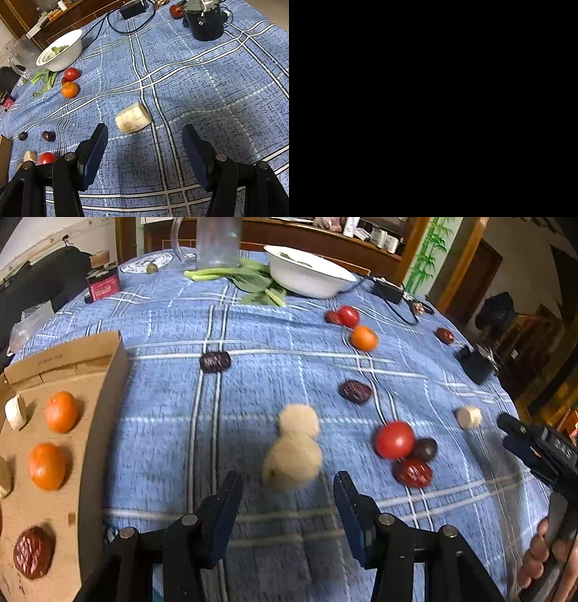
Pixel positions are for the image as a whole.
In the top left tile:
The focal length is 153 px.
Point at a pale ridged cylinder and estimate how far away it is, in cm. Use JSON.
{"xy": [133, 119], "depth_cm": 15.4}
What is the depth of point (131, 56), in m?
0.26
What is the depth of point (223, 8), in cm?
21.5
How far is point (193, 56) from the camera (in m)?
0.20
